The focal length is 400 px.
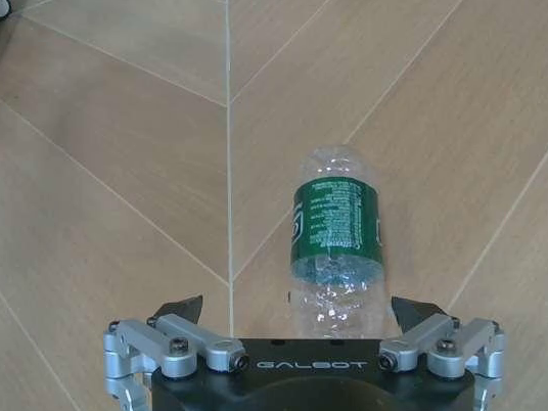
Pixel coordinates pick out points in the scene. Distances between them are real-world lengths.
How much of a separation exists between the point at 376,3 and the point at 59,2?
22.10 inches

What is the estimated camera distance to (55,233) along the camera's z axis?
0.405 metres

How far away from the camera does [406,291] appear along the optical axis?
27.0 cm

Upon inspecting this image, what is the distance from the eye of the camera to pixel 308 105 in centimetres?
38.8

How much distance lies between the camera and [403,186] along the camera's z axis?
0.312 meters

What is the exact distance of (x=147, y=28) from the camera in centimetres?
56.0

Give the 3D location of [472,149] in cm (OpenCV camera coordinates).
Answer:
(15.6, -4.4, 31.0)

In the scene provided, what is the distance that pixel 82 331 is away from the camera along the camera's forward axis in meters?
0.334

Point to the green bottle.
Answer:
(337,238)

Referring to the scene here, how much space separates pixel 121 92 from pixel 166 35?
10.4cm

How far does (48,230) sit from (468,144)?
0.405 m

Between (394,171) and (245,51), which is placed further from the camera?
(245,51)

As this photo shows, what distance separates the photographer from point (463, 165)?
306mm

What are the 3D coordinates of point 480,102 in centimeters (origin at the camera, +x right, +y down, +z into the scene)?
(17.1, -8.5, 33.0)

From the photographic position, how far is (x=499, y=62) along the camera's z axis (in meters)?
0.345

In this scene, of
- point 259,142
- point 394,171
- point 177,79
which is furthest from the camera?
point 177,79

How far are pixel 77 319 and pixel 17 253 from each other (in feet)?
0.404

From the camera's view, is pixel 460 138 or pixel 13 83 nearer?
pixel 460 138
